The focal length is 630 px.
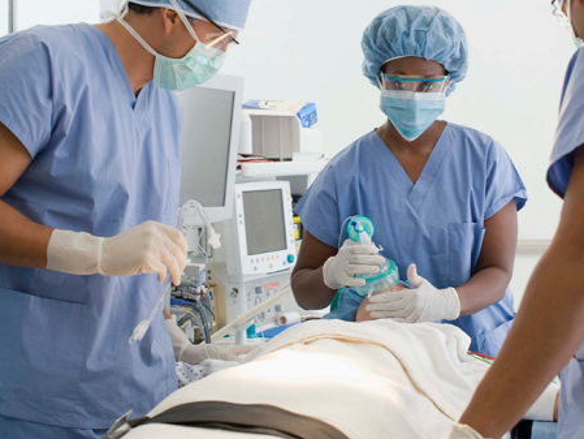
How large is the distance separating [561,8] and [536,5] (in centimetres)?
252

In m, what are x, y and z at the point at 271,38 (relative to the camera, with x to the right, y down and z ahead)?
(-0.12, -1.06, 3.64)

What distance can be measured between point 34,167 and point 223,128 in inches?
41.0

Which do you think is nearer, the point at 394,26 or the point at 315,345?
the point at 315,345

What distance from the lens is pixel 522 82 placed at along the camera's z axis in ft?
10.8

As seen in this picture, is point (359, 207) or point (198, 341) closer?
point (359, 207)

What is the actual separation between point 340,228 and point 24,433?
2.93ft

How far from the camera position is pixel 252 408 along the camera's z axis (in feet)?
2.99

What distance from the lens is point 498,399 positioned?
2.33 ft

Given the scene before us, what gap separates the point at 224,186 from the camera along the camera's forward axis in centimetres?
217

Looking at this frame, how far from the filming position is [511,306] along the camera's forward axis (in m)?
1.70

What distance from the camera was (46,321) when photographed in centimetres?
118

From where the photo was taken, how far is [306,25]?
3610mm

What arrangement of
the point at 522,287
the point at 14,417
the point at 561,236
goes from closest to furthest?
the point at 561,236 → the point at 14,417 → the point at 522,287

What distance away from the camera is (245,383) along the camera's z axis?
3.40 ft

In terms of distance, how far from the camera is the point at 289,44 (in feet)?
11.9

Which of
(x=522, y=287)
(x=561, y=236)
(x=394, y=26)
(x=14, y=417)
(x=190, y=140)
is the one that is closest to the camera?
(x=561, y=236)

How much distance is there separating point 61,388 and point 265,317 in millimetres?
1255

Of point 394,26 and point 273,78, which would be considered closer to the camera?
point 394,26

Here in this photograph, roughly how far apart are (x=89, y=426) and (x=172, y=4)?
0.84 m

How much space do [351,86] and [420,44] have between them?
2010 mm

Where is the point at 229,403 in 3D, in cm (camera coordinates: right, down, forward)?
(-9, 27, 93)

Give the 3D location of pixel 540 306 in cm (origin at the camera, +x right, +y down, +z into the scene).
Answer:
(27, 10, 68)
